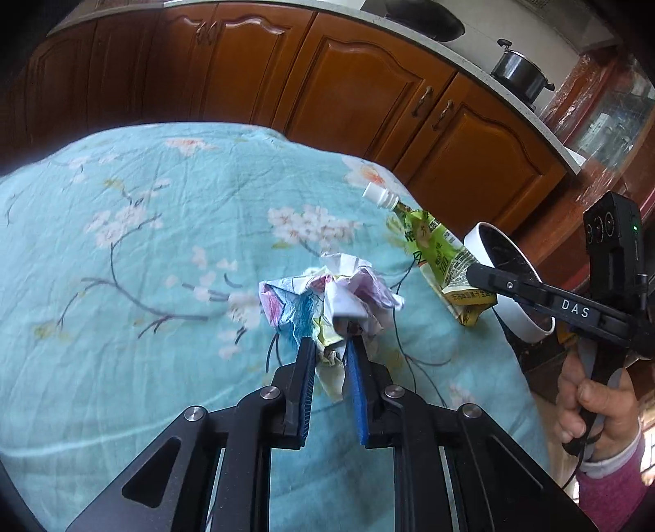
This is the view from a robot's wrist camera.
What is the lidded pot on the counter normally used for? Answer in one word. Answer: Cooking
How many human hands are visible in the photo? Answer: One
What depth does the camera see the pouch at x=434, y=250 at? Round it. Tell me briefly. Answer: From where the picture was taken, the pouch at x=434, y=250 is about 20 cm away.
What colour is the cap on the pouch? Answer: White
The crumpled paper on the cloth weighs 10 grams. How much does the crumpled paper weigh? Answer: 10 grams
